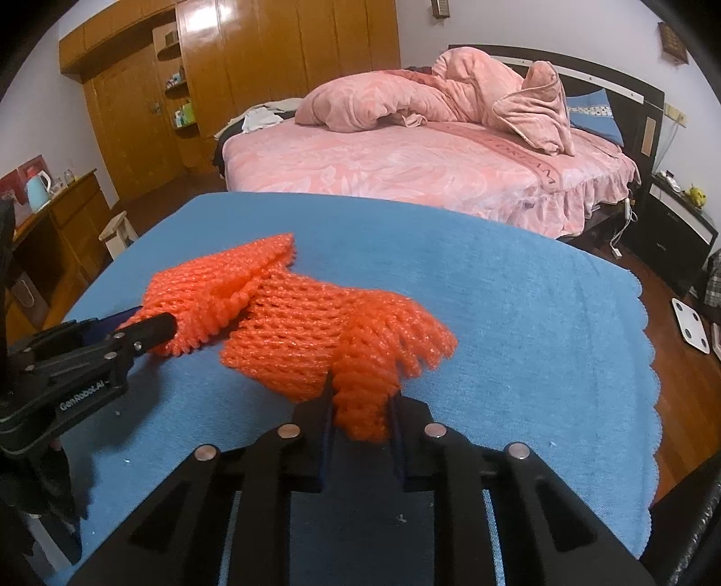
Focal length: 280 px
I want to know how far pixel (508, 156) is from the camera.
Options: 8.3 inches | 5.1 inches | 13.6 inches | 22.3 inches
22.3 inches

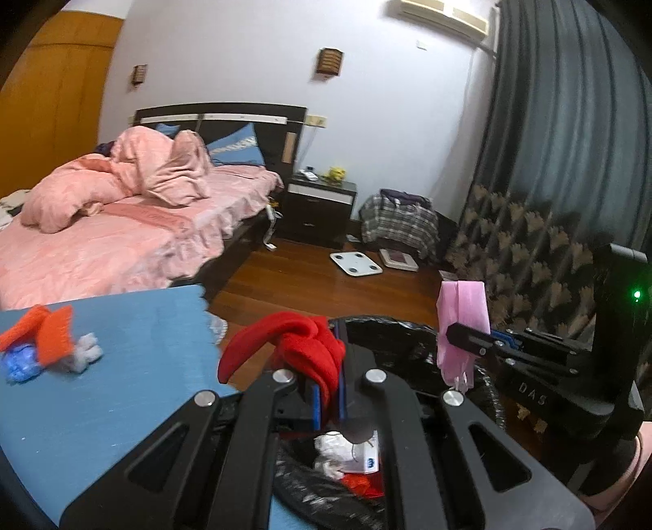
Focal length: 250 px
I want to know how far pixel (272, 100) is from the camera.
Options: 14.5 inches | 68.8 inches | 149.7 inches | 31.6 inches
68.8 inches

